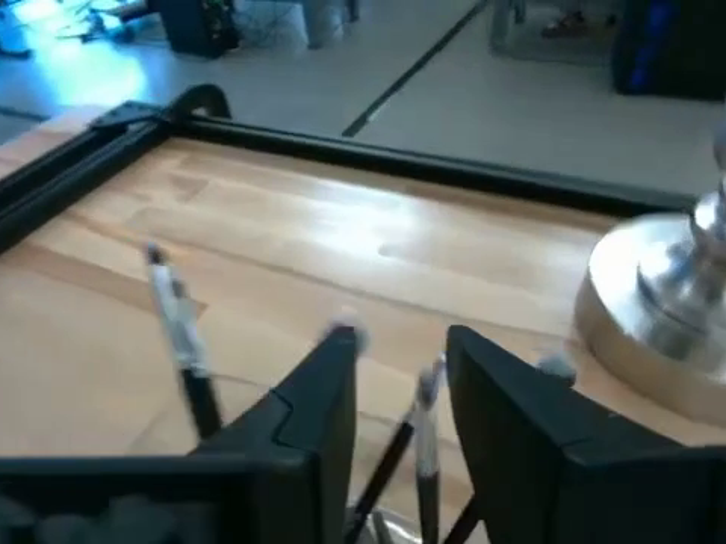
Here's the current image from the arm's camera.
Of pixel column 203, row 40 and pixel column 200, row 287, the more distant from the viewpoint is pixel column 203, row 40.
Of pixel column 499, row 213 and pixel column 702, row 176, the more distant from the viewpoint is pixel column 702, row 176.
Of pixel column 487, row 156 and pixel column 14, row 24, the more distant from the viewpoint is pixel column 14, row 24.
